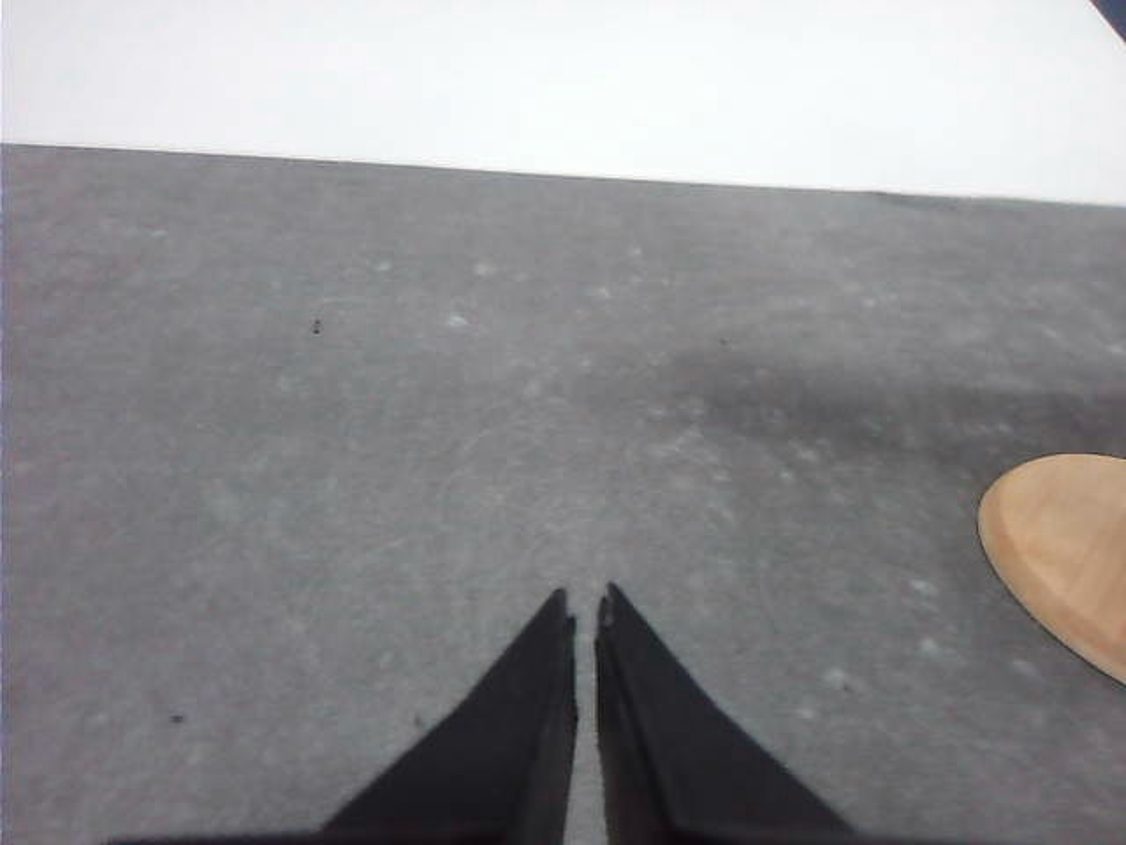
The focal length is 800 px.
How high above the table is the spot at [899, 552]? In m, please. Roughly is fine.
~0.00 meters
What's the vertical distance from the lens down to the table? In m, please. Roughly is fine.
~0.23 meters
